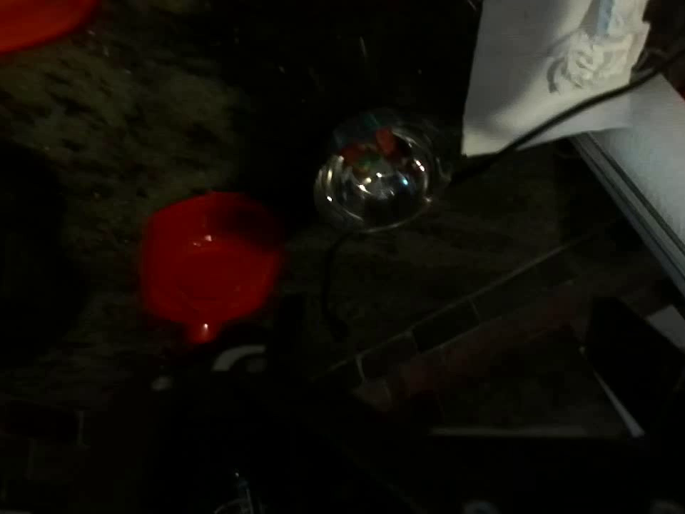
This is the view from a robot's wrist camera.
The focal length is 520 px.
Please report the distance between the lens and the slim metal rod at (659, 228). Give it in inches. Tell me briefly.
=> Approximately 15.5 inches.
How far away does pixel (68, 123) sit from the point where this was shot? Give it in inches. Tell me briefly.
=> That's 14.9 inches.
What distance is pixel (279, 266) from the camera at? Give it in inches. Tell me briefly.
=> 21.8 inches from the camera.
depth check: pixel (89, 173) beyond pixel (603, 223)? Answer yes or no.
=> no
